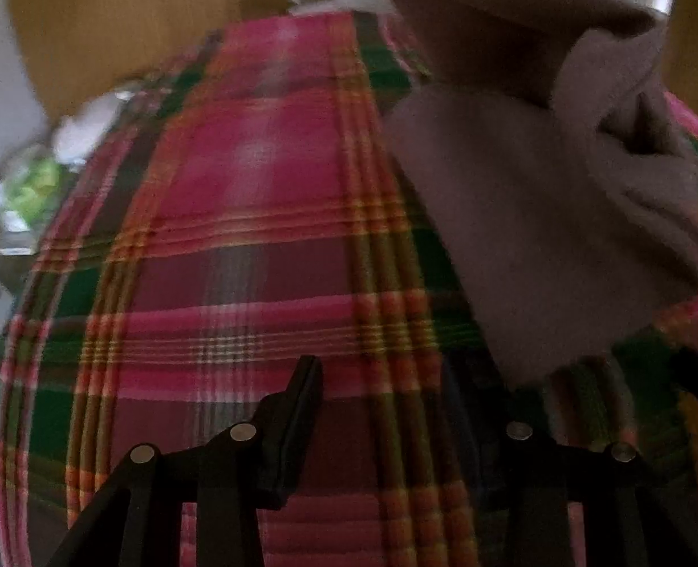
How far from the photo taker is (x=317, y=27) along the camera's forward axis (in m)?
0.36

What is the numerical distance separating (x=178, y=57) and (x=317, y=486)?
0.47 meters

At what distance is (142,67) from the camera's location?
704mm

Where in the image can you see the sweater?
(535, 199)

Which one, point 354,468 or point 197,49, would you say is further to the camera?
point 197,49

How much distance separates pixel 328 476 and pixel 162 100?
357 millimetres

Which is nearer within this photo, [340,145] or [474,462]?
[474,462]

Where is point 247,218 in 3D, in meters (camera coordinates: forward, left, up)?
(0.177, 0.053, 0.033)

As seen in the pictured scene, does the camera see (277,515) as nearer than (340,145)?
Yes

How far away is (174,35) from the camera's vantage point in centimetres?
64.6

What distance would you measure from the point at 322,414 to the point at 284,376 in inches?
0.82

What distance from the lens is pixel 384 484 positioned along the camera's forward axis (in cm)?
10.2

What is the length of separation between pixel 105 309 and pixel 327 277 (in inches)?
4.61

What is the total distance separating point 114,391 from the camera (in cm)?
12.5

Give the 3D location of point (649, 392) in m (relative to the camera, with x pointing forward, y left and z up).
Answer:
(0.103, -0.124, -0.048)

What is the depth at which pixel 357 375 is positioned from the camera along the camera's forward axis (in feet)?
0.41

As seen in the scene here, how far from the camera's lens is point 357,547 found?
0.295ft

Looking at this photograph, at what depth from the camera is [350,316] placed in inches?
5.48
